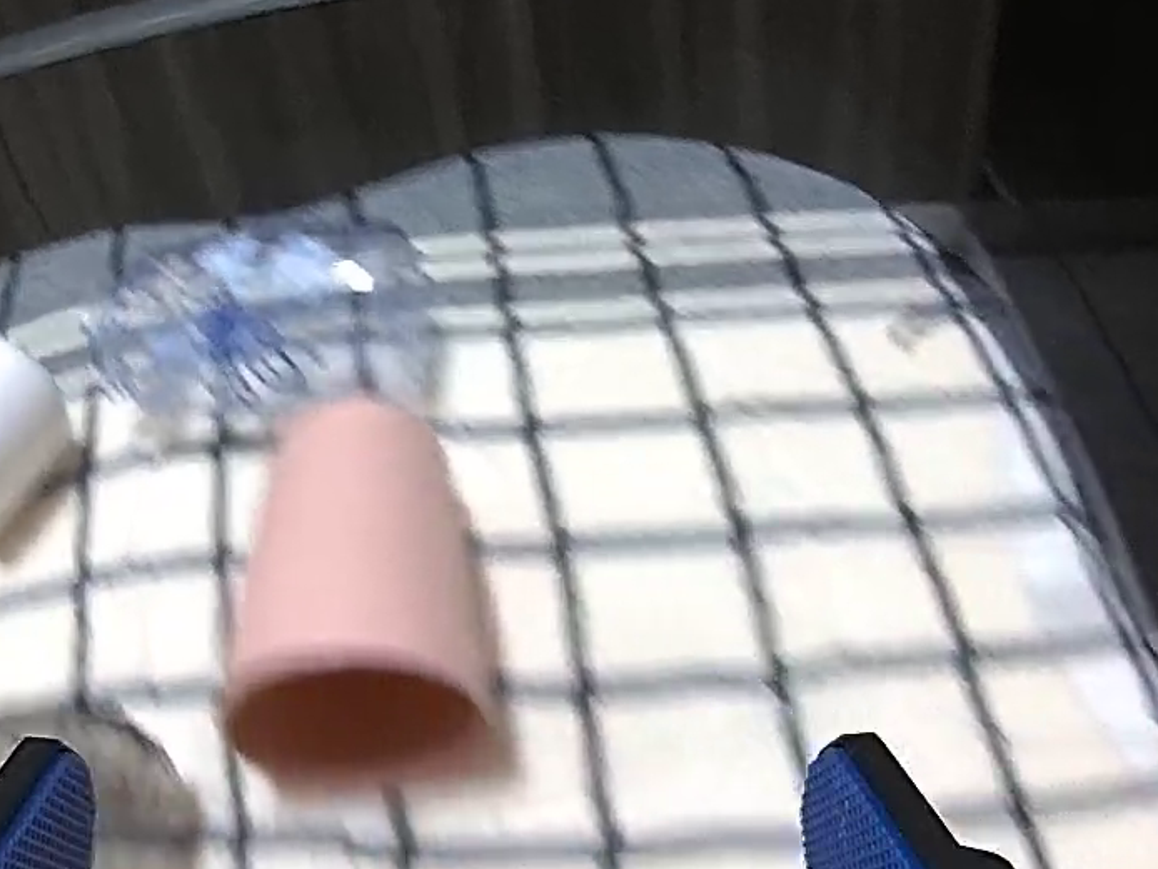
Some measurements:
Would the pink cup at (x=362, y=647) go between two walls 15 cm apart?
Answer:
Yes
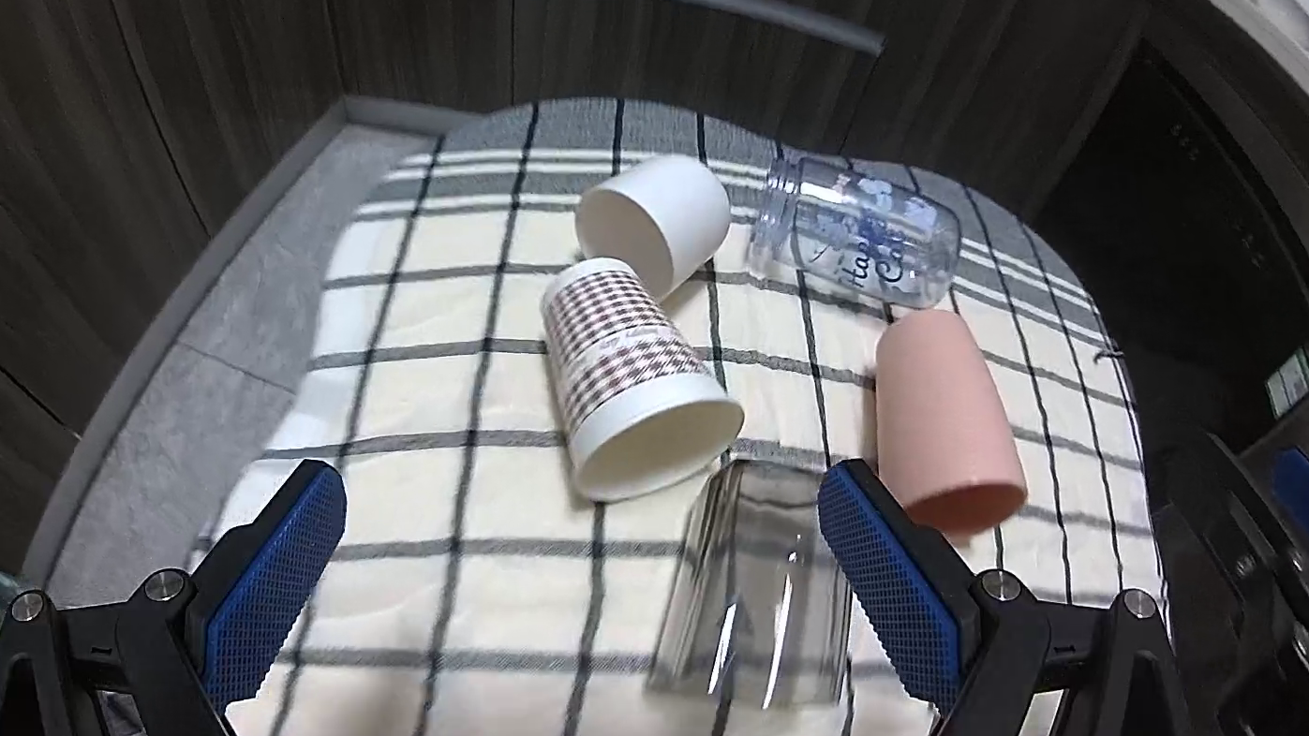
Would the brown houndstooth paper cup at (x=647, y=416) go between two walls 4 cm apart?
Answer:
No
